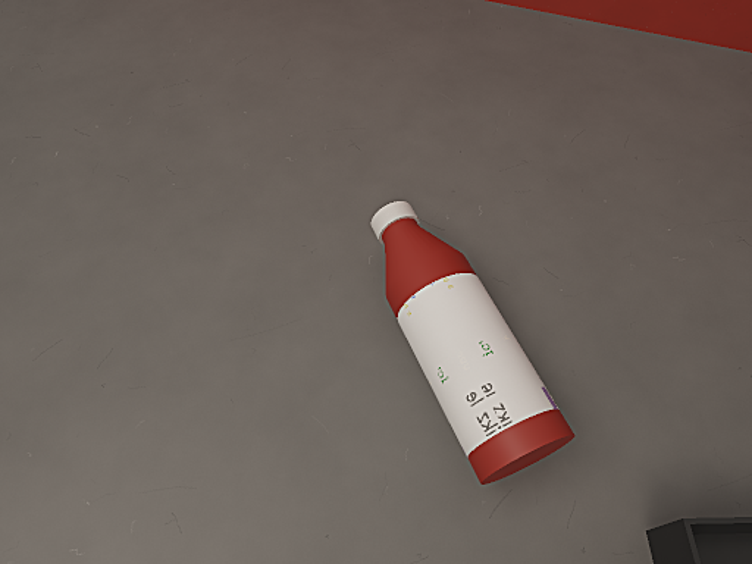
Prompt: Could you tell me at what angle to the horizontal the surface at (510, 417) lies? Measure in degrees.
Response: 13 deg

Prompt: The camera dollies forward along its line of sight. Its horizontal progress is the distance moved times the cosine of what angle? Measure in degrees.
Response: 59 deg

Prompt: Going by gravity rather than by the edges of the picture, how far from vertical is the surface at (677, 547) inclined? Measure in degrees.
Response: 0 deg

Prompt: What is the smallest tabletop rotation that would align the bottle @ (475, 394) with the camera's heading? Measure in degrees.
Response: 23 deg

